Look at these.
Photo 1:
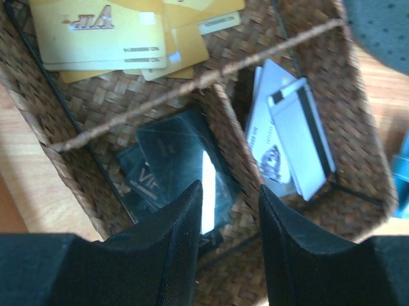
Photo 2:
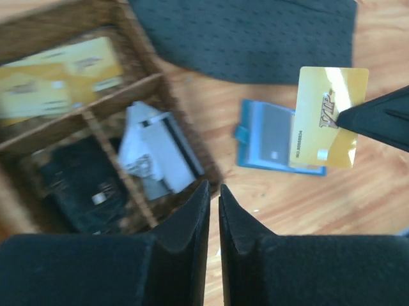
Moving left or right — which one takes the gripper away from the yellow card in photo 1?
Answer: right
